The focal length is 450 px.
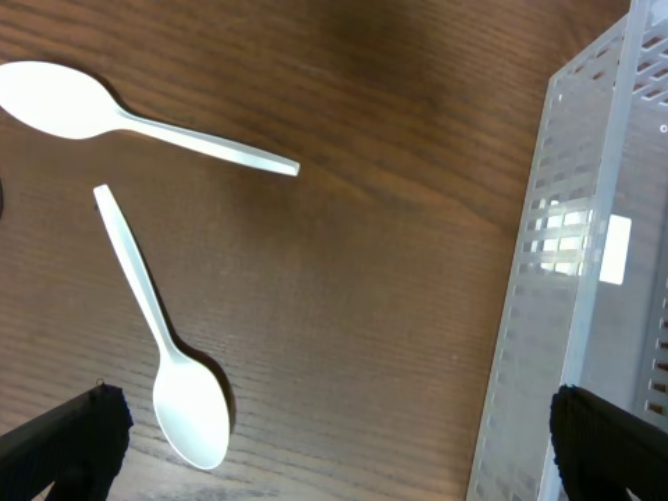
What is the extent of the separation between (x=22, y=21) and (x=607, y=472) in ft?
1.094

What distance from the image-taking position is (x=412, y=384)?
0.925 ft

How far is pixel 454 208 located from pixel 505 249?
4.4 cm

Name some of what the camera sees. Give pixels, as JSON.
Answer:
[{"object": "clear container", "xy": [639, 279]}]

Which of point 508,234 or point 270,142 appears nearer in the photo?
point 270,142

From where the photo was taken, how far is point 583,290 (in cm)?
20.7

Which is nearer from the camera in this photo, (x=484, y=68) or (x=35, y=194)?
(x=35, y=194)

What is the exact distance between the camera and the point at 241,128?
0.891ft

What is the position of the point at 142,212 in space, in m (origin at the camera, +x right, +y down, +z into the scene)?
(-0.111, -0.022, 0.262)

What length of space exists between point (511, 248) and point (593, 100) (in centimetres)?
9.9

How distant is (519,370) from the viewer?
9.92 inches

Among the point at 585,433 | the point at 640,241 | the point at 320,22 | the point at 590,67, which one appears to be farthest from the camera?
the point at 640,241

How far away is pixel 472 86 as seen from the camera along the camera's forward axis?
29.5cm

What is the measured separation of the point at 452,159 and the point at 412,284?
85 millimetres

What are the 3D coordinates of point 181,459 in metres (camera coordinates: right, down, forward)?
(-0.089, 0.122, 0.260)

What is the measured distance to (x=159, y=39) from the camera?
0.266m

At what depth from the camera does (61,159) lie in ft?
0.840

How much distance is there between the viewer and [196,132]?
26.6 centimetres
